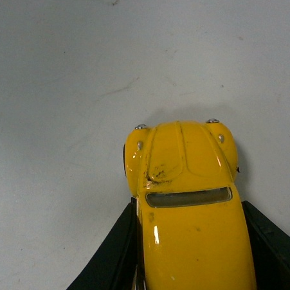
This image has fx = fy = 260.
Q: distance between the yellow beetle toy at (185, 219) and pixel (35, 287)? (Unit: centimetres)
7.6
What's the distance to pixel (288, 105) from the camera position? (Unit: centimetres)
13.7
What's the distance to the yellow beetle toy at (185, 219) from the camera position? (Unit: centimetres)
8.0
